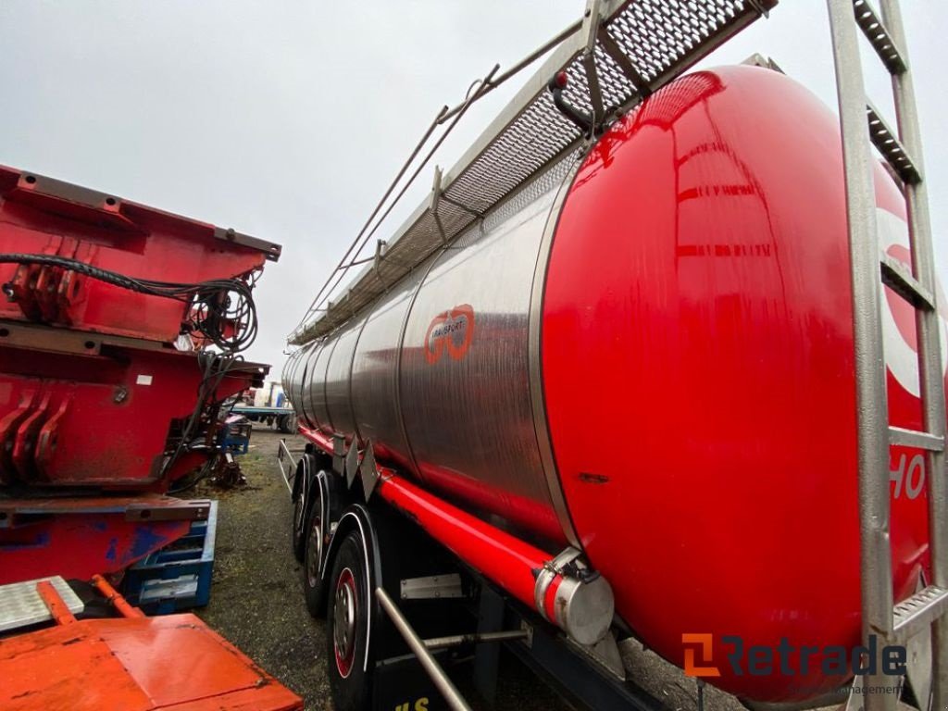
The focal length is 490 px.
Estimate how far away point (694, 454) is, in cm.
97.6
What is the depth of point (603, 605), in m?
1.122
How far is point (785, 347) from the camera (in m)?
0.971
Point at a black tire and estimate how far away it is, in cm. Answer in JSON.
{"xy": [314, 556], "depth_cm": 362.4}
